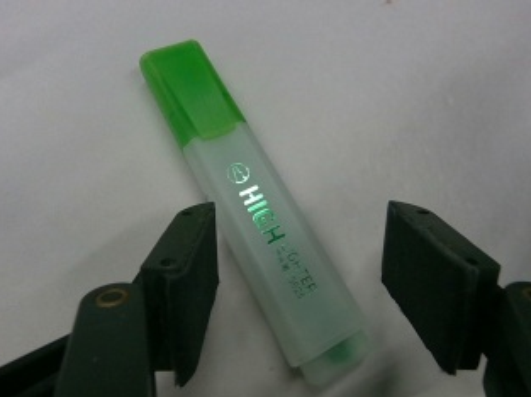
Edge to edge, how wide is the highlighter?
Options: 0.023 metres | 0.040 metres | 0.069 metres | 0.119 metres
0.023 metres
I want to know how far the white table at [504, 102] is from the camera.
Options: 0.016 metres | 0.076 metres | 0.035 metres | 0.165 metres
0.165 metres
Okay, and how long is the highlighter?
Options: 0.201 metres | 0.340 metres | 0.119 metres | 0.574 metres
0.119 metres
